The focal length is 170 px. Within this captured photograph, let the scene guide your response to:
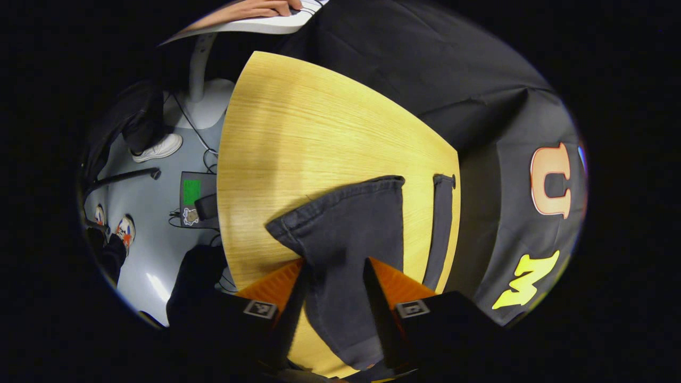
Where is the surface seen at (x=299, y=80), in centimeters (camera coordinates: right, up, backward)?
(-4.5, 14.1, -14.5)

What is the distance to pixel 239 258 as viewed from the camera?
0.357 feet

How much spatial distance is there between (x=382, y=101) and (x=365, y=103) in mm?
54

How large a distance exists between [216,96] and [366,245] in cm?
123.2

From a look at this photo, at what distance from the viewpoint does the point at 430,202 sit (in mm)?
332

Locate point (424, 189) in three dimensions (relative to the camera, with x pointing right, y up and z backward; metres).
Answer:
(0.167, 0.008, -0.312)

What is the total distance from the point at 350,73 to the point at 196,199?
0.816 meters

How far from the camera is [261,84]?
0.390ft

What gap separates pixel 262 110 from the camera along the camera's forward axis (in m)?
0.123

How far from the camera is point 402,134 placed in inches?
10.50

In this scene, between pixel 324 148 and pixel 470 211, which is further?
pixel 470 211

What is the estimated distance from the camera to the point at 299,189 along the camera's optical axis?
0.146 meters

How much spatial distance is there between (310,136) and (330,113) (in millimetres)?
46

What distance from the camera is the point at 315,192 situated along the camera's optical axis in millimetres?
157

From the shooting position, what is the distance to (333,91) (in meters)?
0.175

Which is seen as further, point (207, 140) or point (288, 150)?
point (207, 140)

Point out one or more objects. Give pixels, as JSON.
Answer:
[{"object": "white shoe", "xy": [157, 148]}]

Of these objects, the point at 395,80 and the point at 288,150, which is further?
the point at 395,80
